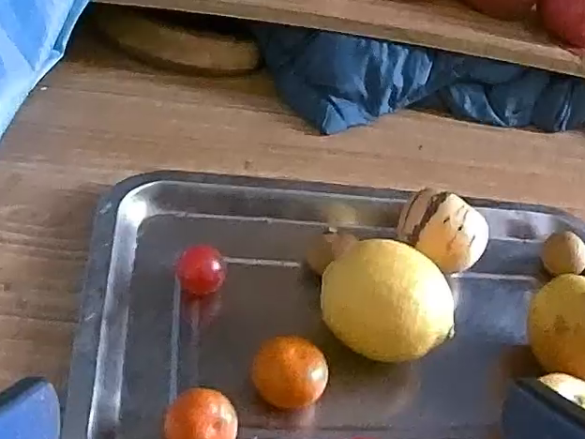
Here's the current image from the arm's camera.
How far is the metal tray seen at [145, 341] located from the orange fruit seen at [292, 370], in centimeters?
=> 7.6cm.
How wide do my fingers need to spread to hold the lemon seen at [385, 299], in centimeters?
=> 6.0cm.
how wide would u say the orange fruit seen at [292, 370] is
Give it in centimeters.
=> 3.5cm.
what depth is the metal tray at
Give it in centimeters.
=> 33.1cm.
